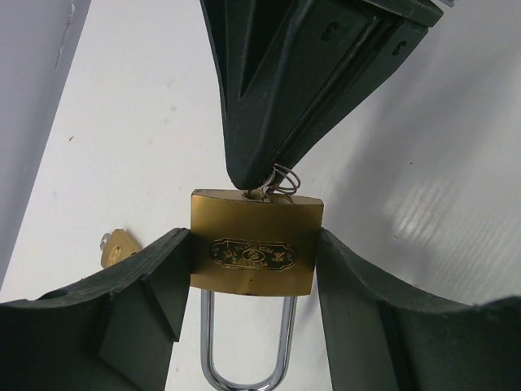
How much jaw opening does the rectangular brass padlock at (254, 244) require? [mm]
Around 51 mm
